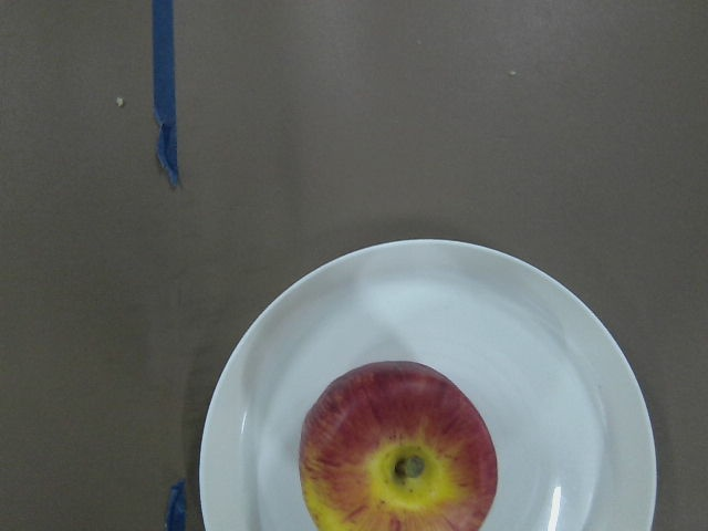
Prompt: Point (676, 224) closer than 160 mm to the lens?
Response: No.

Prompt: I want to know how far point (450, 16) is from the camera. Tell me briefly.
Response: Close to 241 mm.

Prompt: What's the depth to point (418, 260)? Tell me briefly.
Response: Maybe 221 mm.

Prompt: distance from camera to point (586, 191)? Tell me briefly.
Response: The camera is 237 mm from point (586, 191).

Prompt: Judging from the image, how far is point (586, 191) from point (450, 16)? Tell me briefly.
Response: Best guess: 104 mm.

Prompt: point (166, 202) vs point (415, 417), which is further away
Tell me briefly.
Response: Point (166, 202), it's more distant.

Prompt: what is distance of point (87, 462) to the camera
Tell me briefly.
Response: I'd estimate 222 mm.

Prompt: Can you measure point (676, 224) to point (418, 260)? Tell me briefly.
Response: roughly 123 mm

